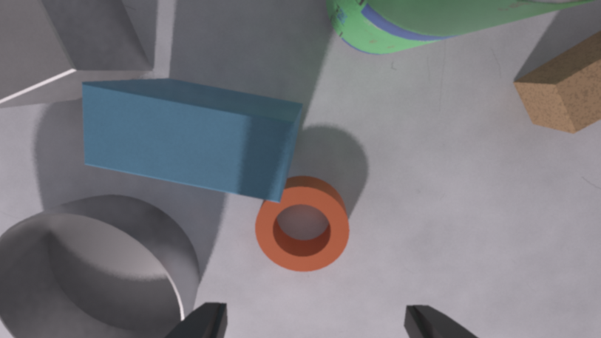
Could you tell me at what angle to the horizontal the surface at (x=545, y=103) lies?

90°

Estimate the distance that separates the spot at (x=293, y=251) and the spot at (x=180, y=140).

10.0 centimetres

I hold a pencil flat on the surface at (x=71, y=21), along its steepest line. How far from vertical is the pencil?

0°

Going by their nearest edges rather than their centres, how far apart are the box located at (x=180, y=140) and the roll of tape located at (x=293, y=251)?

1.2 centimetres

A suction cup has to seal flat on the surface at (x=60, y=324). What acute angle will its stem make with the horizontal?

9°

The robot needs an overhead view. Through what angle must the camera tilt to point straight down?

17°

